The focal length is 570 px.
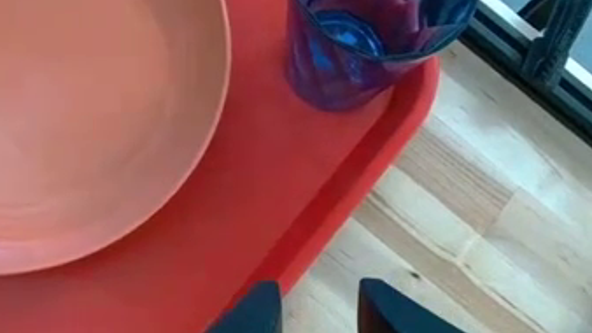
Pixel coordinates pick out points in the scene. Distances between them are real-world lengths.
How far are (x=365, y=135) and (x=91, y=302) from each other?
0.641 ft

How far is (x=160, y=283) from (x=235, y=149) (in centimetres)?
9.3

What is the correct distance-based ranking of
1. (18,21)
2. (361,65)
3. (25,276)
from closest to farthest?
(361,65) → (25,276) → (18,21)

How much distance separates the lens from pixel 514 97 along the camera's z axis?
39.0cm

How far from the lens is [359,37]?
0.356m

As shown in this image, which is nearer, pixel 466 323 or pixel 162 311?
pixel 162 311

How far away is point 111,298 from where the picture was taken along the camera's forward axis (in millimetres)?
323

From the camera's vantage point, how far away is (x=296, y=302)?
13.41 inches

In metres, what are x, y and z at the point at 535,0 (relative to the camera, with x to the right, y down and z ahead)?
(0.173, -0.120, 0.428)

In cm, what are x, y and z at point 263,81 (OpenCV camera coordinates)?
(-2.1, -5.4, 36.6)

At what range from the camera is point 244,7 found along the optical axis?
37.5cm

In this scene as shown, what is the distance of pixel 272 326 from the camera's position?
0.081 meters

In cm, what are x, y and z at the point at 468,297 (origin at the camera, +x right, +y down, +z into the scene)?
(10.8, 8.2, 35.7)

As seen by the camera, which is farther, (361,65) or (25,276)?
(25,276)

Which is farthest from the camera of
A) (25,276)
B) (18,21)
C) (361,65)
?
(18,21)

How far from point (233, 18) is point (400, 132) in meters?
0.130

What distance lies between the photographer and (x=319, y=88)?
1.084 feet

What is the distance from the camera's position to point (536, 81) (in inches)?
14.69

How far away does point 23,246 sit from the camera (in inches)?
11.97

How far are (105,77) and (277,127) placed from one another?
110mm

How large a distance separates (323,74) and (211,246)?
0.397ft

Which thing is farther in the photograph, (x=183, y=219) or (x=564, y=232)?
(x=564, y=232)

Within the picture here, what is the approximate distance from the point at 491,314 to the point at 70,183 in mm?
271
